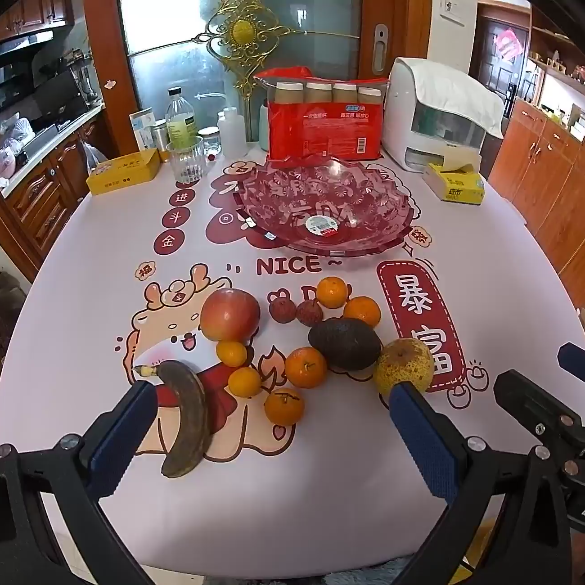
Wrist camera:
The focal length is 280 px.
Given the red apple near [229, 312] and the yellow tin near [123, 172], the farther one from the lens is the yellow tin.
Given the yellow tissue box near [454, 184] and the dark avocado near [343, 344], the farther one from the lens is the yellow tissue box.
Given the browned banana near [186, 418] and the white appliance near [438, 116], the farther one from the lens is the white appliance.
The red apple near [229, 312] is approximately 7 cm in width.
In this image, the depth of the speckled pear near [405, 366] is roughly 25 cm.
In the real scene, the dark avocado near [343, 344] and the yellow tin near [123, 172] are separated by 61 cm, point to point.
